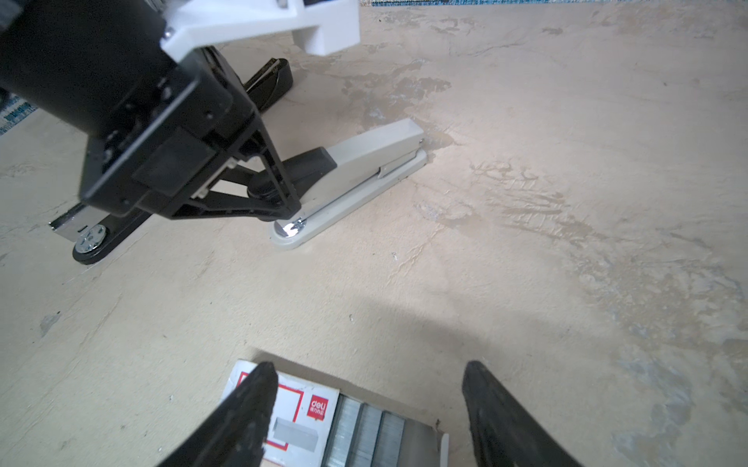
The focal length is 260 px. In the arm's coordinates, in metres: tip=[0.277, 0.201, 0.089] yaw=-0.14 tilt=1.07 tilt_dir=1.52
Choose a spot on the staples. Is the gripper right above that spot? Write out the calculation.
Staples: pixel (364, 432)
Where the gripper would land: (387, 396)
Gap right in the picture ≈ -0.013 m
Gap up in the picture ≈ -0.016 m
Picture right, in the arm's axes = (cos(yaw), sin(yaw)) = (cos(-0.14), sin(-0.14)) = (0.990, -0.140)
Picture up, in the arm's axes = (-sin(yaw), cos(yaw)) = (0.140, 0.990)
Move = gap right × picture right + gap up × picture up = -0.013 × (0.990, -0.140) + (-0.016) × (0.140, 0.990) = (-0.015, -0.014) m
Goal = tip + move = (0.277, 0.201) + (-0.015, -0.014) = (0.262, 0.187) m
Length of the move = √((-0.015)² + (-0.014)²) = 0.021 m
Lined up (within 0.02 m)? 0.021 ≥ 0.02, so no
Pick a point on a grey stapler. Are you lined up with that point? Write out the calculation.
Grey stapler: pixel (364, 161)
Where the gripper would land: (387, 396)
Gap right in the picture ≈ -0.007 m
Gap up in the picture ≈ 0.145 m
Picture right, in the arm's axes = (cos(yaw), sin(yaw)) = (cos(-0.14), sin(-0.14)) = (0.990, -0.140)
Picture up, in the arm's axes = (-sin(yaw), cos(yaw)) = (0.140, 0.990)
Move = gap right × picture right + gap up × picture up = -0.007 × (0.990, -0.140) + 0.145 × (0.140, 0.990) = (0.013, 0.145) m
Goal = tip + move = (0.277, 0.201) + (0.013, 0.145) = (0.290, 0.346) m
Length of the move = √(0.013² + 0.145²) = 0.146 m
Lined up (within 0.02 m)? 0.146 ≥ 0.02, so no
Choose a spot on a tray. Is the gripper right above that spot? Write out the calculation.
Tray: pixel (429, 442)
Where the gripper would land: (387, 396)
Gap right in the picture ≈ 0.022 m
Gap up in the picture ≈ -0.021 m
Picture right, in the arm's axes = (cos(yaw), sin(yaw)) = (cos(-0.14), sin(-0.14)) = (0.990, -0.140)
Picture up, in the arm's axes = (-sin(yaw), cos(yaw)) = (0.140, 0.990)
Move = gap right × picture right + gap up × picture up = 0.022 × (0.990, -0.140) + (-0.021) × (0.140, 0.990) = (0.019, -0.024) m
Goal = tip + move = (0.277, 0.201) + (0.019, -0.024) = (0.296, 0.177) m
Length of the move = √(0.019² + (-0.024)²) = 0.031 m
Lined up (within 0.02 m)? 0.031 ≥ 0.02, so no
